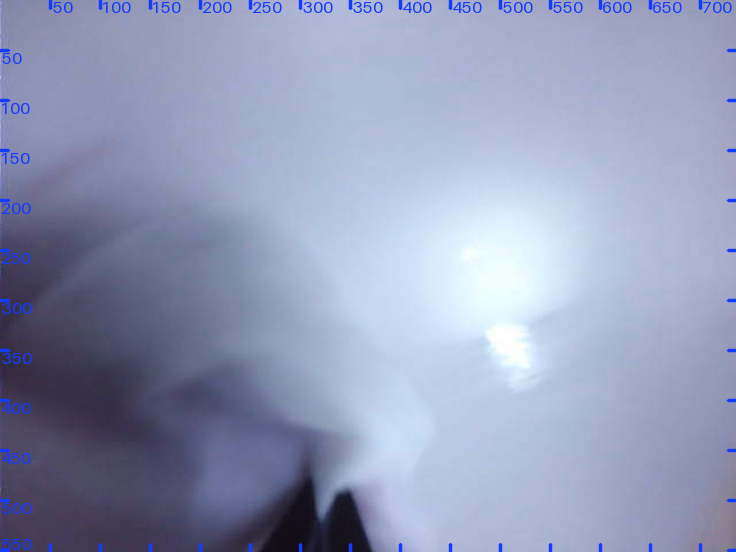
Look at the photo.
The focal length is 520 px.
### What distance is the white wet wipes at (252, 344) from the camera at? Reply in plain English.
Approximately 4.9 inches.

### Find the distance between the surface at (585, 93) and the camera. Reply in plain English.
Roughly 6.9 inches from the viewpoint.

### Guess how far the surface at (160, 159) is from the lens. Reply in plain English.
Estimated at 4.5 inches.

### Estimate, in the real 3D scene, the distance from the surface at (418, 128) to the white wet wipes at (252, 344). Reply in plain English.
Roughly 2.8 inches.

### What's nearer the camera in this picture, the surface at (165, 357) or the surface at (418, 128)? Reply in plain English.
Pretty sure it's the surface at (165, 357).

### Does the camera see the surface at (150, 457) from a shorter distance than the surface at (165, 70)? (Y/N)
N

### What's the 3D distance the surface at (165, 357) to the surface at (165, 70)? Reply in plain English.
Close to 2.4 inches.

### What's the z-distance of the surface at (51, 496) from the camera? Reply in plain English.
Looks like 4.7 inches.

